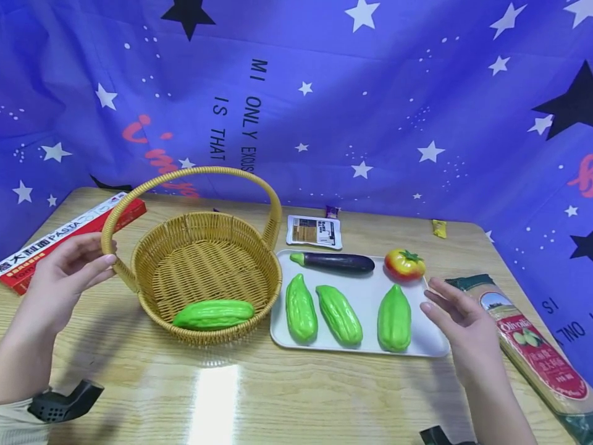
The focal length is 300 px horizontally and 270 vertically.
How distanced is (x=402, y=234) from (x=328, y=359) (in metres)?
0.386

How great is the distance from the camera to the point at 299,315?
488 millimetres

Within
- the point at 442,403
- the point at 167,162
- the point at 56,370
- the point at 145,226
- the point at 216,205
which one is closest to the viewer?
the point at 56,370

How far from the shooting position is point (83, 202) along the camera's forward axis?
651 millimetres

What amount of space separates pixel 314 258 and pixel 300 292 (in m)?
0.104

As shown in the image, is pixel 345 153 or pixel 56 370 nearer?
pixel 56 370

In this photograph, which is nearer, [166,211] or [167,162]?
[167,162]

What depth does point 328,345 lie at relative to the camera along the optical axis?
0.503 m

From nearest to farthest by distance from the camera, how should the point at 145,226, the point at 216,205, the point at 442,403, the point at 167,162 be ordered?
1. the point at 442,403
2. the point at 167,162
3. the point at 145,226
4. the point at 216,205

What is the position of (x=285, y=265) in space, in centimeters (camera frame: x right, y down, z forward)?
(-2.3, 9.7, 62.0)

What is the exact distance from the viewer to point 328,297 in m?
0.524

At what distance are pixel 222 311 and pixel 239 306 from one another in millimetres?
28

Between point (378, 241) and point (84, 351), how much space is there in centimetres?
59.6

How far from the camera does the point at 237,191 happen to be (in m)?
0.695

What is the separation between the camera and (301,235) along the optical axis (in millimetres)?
673

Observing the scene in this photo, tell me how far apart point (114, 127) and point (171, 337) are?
1.425 feet

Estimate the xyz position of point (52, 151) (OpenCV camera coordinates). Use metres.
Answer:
(-0.501, -0.161, 0.597)

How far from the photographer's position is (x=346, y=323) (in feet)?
1.605

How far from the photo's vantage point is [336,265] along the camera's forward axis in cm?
59.2

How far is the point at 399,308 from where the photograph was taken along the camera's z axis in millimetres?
521

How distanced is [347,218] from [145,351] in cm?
53.1

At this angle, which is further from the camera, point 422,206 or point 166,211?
point 422,206

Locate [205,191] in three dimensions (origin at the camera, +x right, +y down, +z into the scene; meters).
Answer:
(-0.215, -0.081, 0.705)
